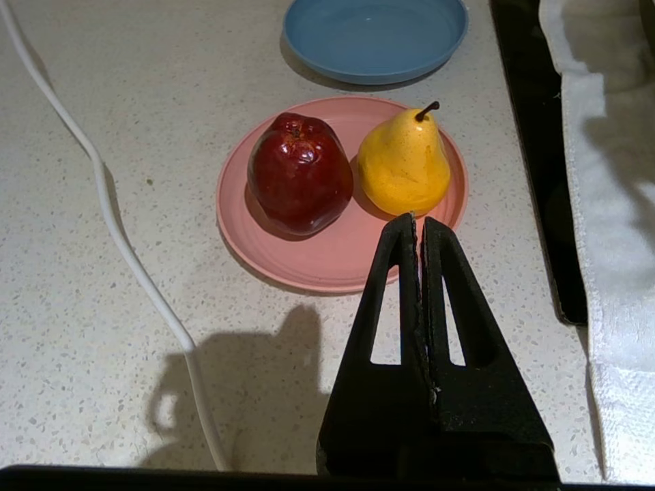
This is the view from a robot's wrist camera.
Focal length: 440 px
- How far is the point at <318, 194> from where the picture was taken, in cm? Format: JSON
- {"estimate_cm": 30.7}
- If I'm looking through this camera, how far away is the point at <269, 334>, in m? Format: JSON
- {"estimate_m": 0.322}
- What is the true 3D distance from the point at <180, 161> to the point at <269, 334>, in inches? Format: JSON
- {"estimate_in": 7.6}
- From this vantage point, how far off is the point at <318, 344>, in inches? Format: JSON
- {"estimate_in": 12.4}
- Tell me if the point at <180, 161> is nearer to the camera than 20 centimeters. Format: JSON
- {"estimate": false}
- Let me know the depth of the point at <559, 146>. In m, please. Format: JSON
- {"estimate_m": 0.386}
